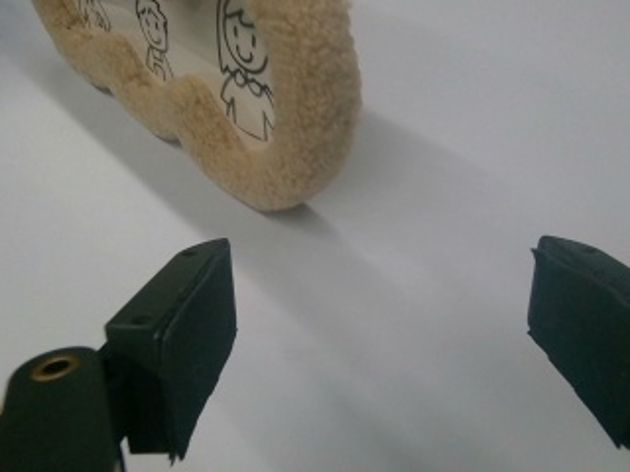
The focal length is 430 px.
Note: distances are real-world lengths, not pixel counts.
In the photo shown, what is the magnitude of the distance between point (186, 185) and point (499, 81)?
209 mm

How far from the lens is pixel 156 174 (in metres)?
0.26

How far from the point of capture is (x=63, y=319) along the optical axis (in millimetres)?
203

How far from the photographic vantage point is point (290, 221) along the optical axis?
22.2 cm

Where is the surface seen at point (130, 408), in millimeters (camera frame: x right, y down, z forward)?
(-28, 27, 68)

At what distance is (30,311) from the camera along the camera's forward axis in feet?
0.68

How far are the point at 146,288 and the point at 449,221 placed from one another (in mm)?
165

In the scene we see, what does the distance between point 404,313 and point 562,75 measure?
206 mm

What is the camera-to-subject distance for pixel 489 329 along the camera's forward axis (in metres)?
0.18

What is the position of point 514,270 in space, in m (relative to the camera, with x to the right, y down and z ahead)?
(0.092, 0.016, 0.191)

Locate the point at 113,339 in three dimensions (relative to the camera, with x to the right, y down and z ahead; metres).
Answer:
(-0.031, 0.016, 0.068)

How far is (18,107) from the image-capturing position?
31.1 centimetres

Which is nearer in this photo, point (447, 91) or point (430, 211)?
point (430, 211)

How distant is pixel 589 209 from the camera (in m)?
0.21

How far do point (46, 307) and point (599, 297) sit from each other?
0.733 feet

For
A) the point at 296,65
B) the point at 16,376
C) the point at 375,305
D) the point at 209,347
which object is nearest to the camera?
the point at 16,376

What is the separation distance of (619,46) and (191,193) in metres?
0.30

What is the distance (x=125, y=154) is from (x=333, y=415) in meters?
0.20

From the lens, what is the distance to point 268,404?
0.17 meters

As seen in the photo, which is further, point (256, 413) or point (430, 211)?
point (430, 211)

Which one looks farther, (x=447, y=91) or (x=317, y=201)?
(x=447, y=91)

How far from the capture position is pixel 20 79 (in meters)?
0.33

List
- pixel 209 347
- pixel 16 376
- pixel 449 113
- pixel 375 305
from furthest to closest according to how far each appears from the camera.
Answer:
pixel 449 113, pixel 375 305, pixel 209 347, pixel 16 376
